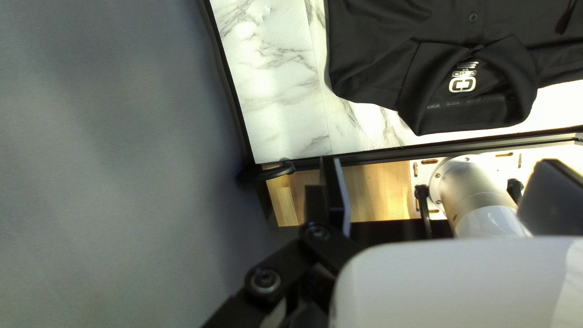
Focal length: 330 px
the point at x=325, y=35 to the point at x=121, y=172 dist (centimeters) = 37
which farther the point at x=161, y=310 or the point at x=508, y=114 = point at x=508, y=114
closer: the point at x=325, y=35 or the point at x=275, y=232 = point at x=325, y=35
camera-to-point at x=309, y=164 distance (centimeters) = 64
